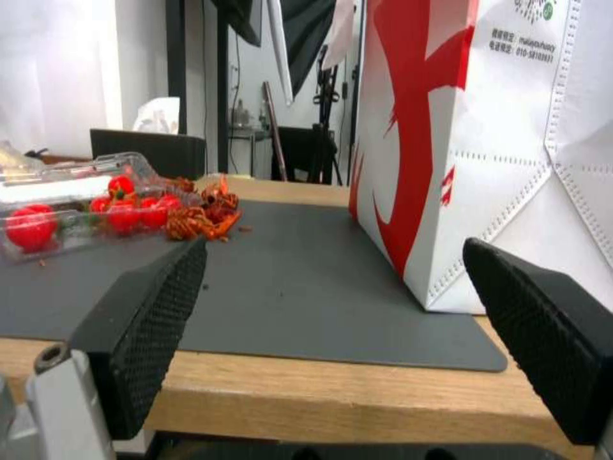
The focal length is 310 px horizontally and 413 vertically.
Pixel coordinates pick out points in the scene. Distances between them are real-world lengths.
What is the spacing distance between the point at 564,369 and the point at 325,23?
143.0cm

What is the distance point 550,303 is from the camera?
0.270ft

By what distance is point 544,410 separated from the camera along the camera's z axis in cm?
16.0

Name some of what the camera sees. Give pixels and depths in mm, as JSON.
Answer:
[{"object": "takeout bag", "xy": [486, 140], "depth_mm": 227}]

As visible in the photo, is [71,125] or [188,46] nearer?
[71,125]

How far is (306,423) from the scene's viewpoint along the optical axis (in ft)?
0.529

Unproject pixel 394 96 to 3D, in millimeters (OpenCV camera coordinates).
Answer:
(84, -97, 299)

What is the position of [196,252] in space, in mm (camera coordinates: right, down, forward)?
(-40, 6, 111)

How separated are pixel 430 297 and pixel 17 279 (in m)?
0.341

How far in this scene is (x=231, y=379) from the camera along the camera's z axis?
169 millimetres

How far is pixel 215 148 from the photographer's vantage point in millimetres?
1387

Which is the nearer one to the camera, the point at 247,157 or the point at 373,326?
the point at 373,326

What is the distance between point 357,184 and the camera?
1.418ft

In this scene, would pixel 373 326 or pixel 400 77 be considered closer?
pixel 373 326

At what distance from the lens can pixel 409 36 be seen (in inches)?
10.62

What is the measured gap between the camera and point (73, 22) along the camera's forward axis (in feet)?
2.421

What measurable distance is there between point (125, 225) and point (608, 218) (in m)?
0.455

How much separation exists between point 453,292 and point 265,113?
2675 mm
